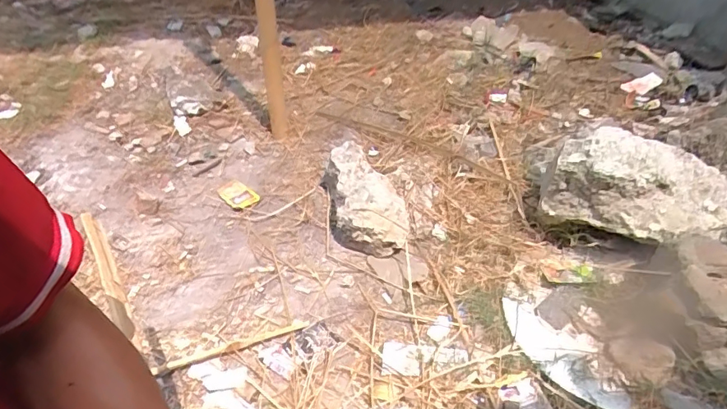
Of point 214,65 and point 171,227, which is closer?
point 171,227

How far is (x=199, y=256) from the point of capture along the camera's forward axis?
3.400ft

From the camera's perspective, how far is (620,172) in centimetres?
90.6

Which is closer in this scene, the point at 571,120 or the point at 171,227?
the point at 171,227

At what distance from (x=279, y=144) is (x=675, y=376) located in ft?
3.210

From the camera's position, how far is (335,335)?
0.899 metres

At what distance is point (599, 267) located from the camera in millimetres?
985

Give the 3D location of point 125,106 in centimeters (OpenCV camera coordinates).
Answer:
(-69.3, -28.6, 140.1)

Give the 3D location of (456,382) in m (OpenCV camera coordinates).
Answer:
(0.158, 0.302, 0.815)

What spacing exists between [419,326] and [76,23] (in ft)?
5.252

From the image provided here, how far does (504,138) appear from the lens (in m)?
1.295

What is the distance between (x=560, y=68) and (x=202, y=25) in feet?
4.105

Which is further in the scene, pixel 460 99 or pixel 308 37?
pixel 308 37

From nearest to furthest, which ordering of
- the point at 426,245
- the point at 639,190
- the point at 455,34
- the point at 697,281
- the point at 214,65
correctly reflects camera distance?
the point at 697,281 → the point at 639,190 → the point at 426,245 → the point at 214,65 → the point at 455,34

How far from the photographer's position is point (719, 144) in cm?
110.9

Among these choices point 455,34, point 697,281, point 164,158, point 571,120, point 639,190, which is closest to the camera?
point 697,281

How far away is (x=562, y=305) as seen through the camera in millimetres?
913

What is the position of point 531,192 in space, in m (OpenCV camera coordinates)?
(0.419, -0.030, 1.200)

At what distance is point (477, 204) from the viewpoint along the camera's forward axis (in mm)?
1164

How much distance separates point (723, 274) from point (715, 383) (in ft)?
0.620

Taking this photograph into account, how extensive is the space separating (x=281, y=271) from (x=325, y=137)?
45.7 cm

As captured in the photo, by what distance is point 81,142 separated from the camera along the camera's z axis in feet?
4.221

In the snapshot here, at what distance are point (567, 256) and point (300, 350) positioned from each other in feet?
1.941
